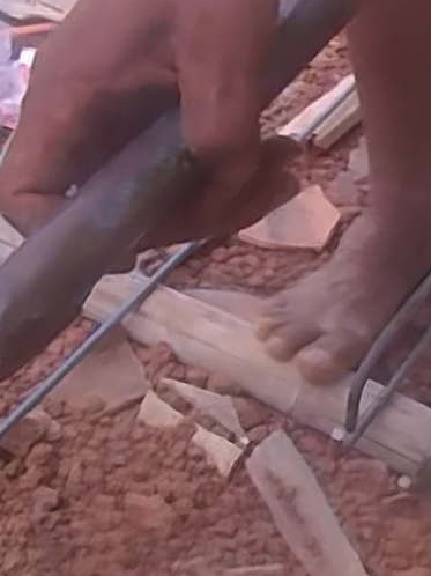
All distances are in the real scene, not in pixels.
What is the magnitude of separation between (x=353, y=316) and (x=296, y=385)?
7.3cm

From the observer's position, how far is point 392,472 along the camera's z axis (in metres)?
0.53

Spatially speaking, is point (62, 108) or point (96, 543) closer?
point (62, 108)

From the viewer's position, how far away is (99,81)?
0.805ft

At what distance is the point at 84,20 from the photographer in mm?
247

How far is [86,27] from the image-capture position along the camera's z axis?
0.25 m

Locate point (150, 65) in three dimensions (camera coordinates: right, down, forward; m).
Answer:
(-0.020, -0.070, 0.249)

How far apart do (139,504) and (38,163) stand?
31.6 cm

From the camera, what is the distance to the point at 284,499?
52.2 cm

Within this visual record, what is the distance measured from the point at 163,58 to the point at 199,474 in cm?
34.4

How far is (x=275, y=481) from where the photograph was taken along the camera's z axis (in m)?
0.53

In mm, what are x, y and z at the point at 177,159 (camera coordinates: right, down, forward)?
(-12, -42, 255)

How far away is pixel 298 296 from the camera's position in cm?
62.6

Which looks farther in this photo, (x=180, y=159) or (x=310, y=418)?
(x=310, y=418)

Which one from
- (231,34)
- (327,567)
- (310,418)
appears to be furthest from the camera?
(310,418)

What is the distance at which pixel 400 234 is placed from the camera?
0.60 metres

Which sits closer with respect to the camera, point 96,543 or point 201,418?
point 96,543

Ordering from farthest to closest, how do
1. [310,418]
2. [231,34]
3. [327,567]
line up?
[310,418]
[327,567]
[231,34]

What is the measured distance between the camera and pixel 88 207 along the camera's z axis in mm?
244

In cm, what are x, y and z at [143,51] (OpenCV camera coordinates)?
(-2.2, -7.3, 24.7)

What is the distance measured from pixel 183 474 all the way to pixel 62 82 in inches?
13.51

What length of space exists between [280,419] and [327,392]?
0.05 m

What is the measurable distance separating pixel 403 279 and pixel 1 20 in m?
0.57
